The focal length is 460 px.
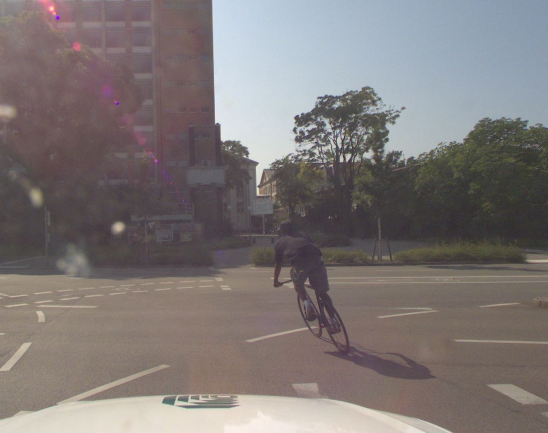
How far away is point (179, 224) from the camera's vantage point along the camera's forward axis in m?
33.9

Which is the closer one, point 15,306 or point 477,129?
point 15,306

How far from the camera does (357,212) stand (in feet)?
159

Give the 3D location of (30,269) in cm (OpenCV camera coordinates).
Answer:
(-1321, 283, 2292)

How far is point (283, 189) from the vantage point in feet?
204

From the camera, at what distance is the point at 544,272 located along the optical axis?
1824 centimetres

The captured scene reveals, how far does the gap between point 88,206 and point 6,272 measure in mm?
14228

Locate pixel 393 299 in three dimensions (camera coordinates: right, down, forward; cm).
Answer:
(252, 182, 1087)

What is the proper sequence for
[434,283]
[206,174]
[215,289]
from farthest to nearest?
[206,174] → [434,283] → [215,289]

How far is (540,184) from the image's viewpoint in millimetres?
27165

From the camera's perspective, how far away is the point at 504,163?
28.0 meters

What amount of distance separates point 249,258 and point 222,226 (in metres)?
18.0

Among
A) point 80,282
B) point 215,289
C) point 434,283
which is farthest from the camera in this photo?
point 80,282

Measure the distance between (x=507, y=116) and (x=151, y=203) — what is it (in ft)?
81.2

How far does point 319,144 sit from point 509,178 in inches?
1247

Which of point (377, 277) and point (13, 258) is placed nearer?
point (377, 277)

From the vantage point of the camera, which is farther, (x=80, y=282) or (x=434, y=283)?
(x=80, y=282)

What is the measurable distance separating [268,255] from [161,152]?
41968mm

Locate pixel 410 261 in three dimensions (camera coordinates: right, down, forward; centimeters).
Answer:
(628, 212, 2370)

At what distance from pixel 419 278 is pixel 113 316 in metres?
11.2

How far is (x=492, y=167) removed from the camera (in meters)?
28.0

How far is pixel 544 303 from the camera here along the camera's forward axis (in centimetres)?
1000

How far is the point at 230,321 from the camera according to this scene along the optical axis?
25.4ft
